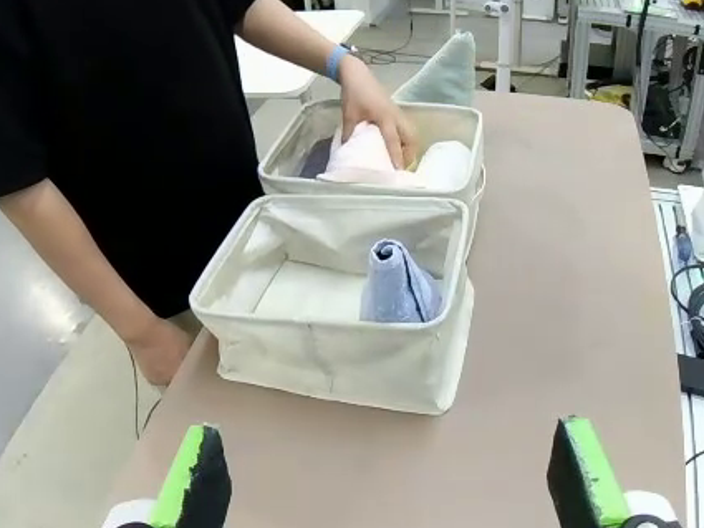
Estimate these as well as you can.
Input: what is distance of pixel (446, 242) to the camera
Roughly is fine.
Output: 0.7 metres.
Input: Is pixel (43, 267) more in the foreground than pixel (406, 38)? Reply YES or NO.
Output: YES.
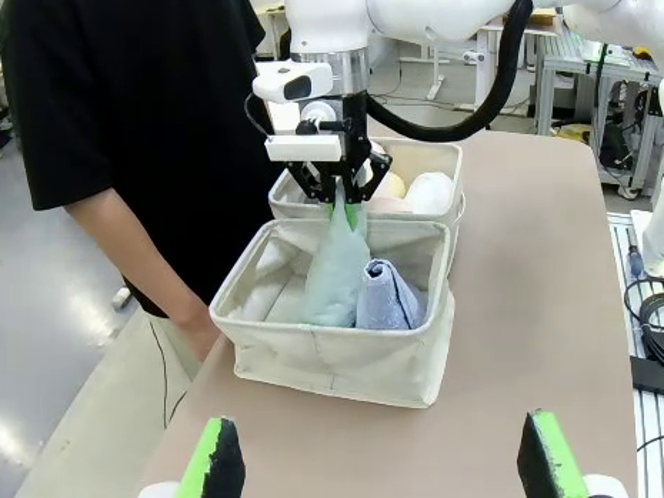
Input: what is distance of pixel (393, 62) to the camera
Roughly is fine.
Output: 4.4 metres.
Input: Is pixel (0, 176) more in the foreground than pixel (272, 223)? Reply YES or NO.
Output: NO.
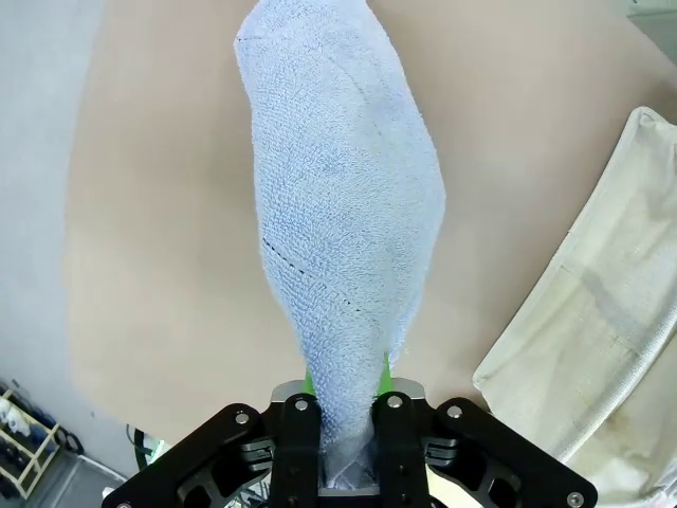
Input: what is distance of pixel (110, 72) to the camera
Roughly is fine.
Output: 0.2 metres.
Input: Is pixel (36, 177) more in the foreground than pixel (253, 418)? Reply YES or NO.
Output: NO.
